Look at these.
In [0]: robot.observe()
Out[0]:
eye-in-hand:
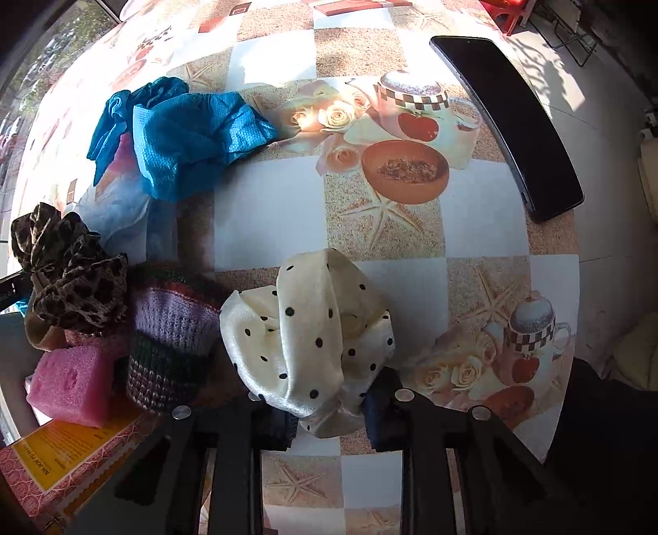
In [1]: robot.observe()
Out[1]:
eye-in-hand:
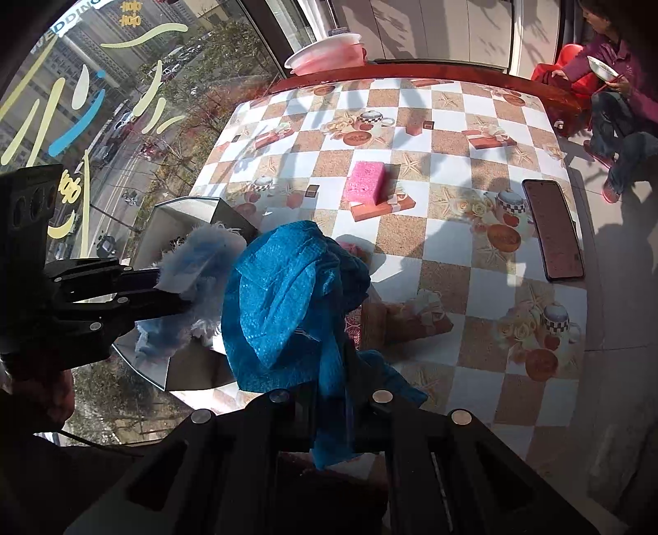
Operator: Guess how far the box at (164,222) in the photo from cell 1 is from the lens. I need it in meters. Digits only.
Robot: 0.421
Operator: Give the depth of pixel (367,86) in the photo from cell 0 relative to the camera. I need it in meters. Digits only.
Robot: 0.098
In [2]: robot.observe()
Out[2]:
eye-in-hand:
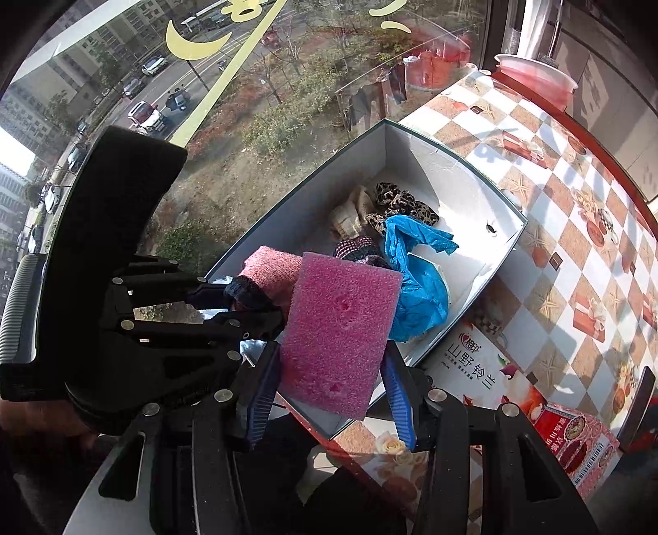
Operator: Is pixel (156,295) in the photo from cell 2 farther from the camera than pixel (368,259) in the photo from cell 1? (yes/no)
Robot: No
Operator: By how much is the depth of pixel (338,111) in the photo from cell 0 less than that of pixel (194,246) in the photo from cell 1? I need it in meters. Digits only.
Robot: 0.042
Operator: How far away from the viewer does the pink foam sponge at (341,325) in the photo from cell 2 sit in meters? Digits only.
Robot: 0.106
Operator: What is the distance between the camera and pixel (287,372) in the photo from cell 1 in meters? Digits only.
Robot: 0.098
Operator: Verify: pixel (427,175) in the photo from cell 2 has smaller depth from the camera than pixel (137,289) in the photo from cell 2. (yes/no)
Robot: No
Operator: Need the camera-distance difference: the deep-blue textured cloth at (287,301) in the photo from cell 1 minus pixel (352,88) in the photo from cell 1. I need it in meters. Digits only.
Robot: -0.352
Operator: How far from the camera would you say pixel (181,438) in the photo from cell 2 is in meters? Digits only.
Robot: 0.060
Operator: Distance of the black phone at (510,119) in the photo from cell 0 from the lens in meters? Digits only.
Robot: 0.093
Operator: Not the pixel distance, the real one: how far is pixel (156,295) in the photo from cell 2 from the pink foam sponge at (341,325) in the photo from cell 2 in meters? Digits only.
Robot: 0.117
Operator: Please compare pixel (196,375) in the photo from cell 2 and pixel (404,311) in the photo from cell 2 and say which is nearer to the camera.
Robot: pixel (196,375) in the photo from cell 2
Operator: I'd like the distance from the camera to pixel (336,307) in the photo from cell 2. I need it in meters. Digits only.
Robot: 0.108
